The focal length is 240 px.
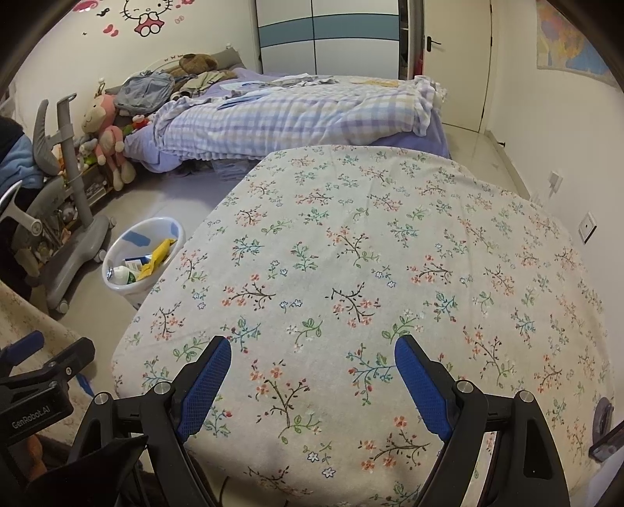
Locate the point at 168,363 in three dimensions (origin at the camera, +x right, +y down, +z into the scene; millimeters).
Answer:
(-153, 93, 209)

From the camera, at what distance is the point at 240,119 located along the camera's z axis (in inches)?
25.16

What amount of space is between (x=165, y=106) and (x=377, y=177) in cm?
103.8

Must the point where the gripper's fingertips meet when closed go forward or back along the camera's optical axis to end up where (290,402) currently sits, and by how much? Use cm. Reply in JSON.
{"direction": "forward", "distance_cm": 5.7}

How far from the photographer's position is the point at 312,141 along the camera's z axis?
560 millimetres

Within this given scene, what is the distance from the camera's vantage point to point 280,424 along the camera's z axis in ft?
0.566

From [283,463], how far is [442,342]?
0.609 ft

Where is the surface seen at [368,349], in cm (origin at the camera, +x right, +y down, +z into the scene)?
(5.1, 6.9, 21.4)

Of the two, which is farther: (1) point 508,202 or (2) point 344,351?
(1) point 508,202

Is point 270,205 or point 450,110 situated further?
point 450,110

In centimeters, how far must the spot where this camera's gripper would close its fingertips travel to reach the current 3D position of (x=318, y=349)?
9.4

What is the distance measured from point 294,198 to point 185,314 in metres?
0.245

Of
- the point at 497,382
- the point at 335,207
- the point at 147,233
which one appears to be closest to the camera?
the point at 497,382

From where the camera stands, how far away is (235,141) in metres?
0.676

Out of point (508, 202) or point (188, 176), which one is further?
point (188, 176)

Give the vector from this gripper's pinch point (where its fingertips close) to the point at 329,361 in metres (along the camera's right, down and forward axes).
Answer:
(0.013, 0.042, 0.080)

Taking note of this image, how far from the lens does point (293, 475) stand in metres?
0.143

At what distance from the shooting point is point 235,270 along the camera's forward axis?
287 millimetres

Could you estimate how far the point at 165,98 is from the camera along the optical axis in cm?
101.3

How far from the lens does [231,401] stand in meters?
0.186

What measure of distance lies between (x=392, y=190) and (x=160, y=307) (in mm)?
403

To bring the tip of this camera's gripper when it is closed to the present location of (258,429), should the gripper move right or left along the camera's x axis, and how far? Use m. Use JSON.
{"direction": "left", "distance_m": 0.048}

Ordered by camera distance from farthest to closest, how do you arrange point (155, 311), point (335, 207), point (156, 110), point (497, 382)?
1. point (156, 110)
2. point (335, 207)
3. point (155, 311)
4. point (497, 382)

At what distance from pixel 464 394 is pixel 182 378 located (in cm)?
9.9

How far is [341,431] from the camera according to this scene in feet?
0.545

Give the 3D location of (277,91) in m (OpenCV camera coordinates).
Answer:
(-0.144, -0.736, 0.749)

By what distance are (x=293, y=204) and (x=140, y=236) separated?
344mm
